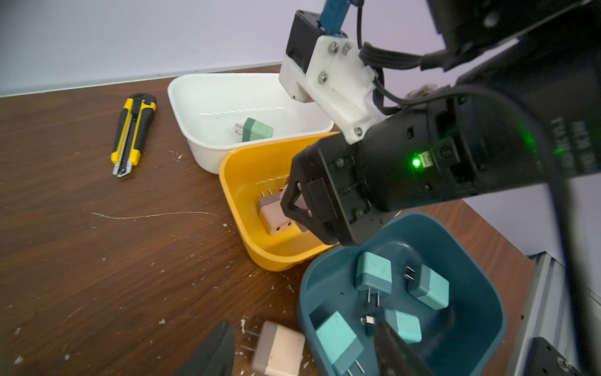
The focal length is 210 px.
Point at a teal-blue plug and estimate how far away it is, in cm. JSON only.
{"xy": [374, 269], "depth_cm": 27.6}
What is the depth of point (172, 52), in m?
0.420
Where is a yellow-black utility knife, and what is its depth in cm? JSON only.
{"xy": [138, 110], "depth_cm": 33.2}
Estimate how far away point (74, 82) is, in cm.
35.8
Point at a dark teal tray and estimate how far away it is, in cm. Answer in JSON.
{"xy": [464, 331], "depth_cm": 26.9}
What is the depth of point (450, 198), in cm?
10.6
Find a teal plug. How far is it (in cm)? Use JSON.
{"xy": [426, 286], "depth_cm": 28.2}
